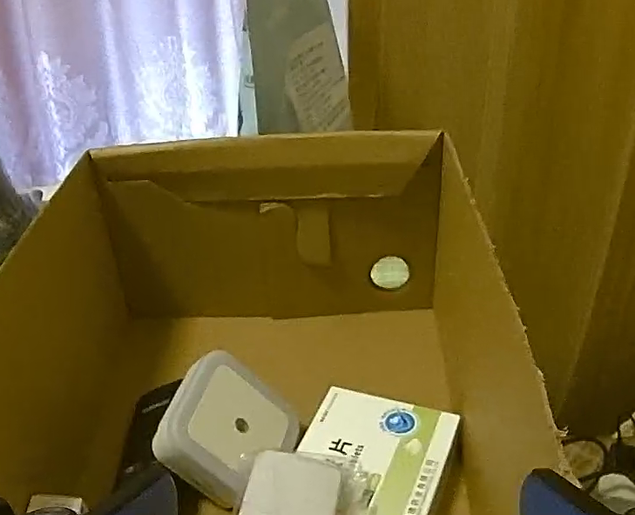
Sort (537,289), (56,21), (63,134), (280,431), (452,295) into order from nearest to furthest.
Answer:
1. (280,431)
2. (452,295)
3. (537,289)
4. (56,21)
5. (63,134)

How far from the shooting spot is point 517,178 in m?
0.639

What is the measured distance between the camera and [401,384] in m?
0.370

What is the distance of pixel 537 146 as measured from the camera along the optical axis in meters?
0.619

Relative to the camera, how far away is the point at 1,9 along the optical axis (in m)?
1.267

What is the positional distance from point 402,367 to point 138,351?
0.165m

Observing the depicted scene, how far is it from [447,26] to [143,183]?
0.325 meters

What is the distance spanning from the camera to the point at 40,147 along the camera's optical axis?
4.731ft

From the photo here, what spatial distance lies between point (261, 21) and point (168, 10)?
3.505 ft

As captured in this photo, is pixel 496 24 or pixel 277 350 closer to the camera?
pixel 277 350

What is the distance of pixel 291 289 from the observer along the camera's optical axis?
40.9 centimetres

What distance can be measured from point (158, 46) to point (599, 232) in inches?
40.49

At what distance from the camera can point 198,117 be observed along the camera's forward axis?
1.430 metres

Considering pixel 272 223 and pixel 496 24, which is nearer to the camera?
pixel 272 223

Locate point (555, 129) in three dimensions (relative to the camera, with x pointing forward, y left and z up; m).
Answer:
(0.610, -0.233, 0.131)

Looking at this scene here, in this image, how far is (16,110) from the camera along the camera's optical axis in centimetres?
139.1

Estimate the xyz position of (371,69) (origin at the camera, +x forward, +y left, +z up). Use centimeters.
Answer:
(56.9, -4.7, 17.0)

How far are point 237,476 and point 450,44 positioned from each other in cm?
43.3

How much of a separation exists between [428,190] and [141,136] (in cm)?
121.4

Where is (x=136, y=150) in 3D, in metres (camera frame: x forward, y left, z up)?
(0.359, 0.103, 0.062)

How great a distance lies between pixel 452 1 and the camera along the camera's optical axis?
1.764 ft

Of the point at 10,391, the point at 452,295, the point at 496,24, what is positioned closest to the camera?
the point at 10,391

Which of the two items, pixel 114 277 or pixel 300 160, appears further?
pixel 114 277
